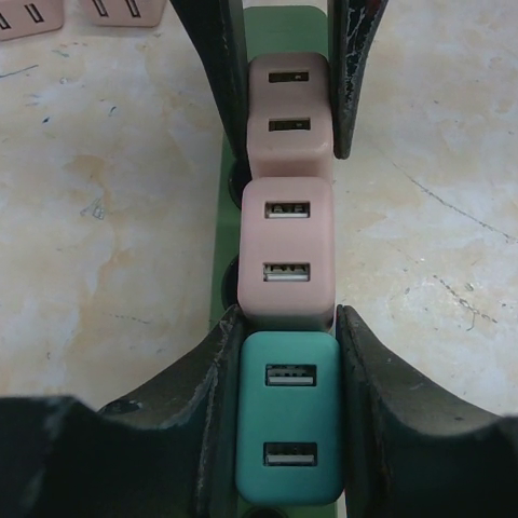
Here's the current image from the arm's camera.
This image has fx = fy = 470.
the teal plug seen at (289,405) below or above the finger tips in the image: Below.
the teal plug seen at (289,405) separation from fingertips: 4 centimeters.
